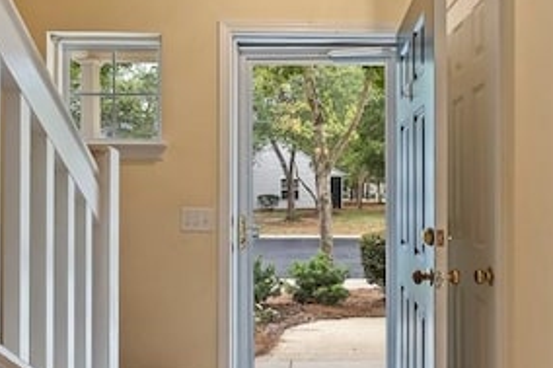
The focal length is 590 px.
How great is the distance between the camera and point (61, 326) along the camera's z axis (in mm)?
1556

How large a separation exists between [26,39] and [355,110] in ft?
8.94

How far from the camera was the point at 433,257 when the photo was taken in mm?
1906

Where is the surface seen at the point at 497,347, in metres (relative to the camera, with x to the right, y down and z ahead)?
(0.69, 0.51, 1.79)

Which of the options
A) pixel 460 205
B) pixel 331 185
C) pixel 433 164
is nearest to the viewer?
pixel 433 164

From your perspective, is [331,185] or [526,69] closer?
[526,69]

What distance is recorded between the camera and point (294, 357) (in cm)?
393

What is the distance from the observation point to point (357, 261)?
184 inches

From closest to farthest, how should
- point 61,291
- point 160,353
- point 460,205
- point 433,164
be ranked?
point 61,291
point 433,164
point 460,205
point 160,353

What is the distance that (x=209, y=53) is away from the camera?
9.52ft

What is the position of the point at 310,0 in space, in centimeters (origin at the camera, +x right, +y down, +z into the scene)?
(17, -87, 288)

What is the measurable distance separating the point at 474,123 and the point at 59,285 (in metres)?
1.49

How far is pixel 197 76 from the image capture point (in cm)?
290

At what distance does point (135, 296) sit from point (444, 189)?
66.6 inches

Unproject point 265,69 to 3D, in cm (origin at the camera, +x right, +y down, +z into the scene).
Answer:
(-5, -69, 363)

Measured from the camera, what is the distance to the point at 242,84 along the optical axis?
3103 mm

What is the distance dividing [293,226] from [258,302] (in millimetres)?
611

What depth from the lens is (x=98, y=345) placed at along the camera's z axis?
1834 millimetres

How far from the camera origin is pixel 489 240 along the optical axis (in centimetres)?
192

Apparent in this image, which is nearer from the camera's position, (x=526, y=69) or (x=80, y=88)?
(x=526, y=69)

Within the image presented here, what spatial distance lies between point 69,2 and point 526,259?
2.42 metres

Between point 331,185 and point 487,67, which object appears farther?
point 331,185

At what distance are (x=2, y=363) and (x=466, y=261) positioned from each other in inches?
64.7
